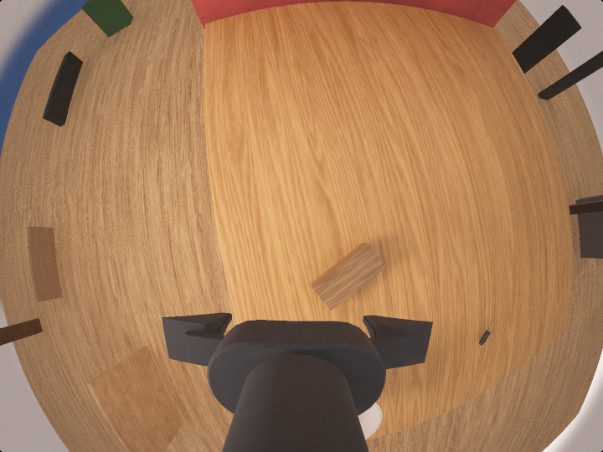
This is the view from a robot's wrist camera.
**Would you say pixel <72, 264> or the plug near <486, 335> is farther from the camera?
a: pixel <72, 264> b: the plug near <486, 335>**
a

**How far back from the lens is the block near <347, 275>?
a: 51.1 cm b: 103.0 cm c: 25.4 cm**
c

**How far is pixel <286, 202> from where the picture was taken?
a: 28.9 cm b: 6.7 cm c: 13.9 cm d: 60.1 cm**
a

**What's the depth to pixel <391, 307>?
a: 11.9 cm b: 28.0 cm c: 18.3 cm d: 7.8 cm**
b

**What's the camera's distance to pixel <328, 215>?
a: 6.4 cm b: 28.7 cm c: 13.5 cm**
b

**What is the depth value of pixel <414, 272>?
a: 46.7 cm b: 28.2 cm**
b

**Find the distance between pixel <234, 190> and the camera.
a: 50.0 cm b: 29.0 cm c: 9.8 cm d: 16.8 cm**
b

